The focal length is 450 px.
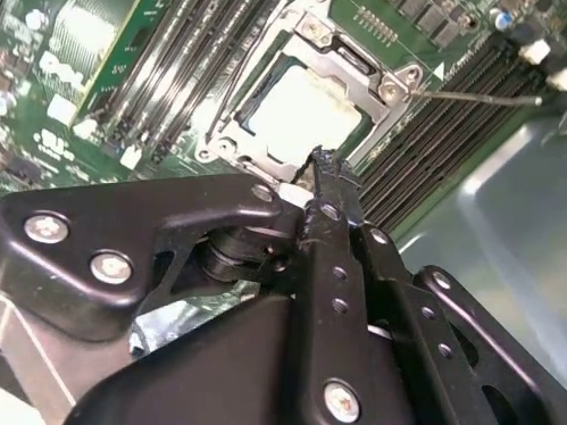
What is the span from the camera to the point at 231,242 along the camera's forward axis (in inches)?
4.22

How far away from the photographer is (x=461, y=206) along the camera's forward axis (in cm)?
23.5

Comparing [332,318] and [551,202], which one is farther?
[551,202]

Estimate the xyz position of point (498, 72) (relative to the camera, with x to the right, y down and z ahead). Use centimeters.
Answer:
(10.0, -6.5, 20.6)

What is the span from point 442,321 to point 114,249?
0.066 metres

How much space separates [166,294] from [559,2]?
0.205 m

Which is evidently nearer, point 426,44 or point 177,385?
point 177,385

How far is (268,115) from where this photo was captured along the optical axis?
0.212m

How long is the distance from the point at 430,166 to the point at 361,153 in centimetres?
3.7

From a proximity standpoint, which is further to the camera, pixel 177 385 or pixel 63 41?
pixel 63 41

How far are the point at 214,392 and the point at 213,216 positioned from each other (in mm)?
43

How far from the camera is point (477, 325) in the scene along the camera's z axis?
104mm

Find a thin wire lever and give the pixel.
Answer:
[477, 97]

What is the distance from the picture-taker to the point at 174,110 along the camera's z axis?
216 mm

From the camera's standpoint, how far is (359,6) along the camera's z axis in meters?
0.193

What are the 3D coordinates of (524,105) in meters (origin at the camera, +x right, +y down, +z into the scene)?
(0.116, -0.052, 0.213)

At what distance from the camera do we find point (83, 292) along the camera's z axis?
0.211 ft

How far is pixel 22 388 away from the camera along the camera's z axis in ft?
0.243
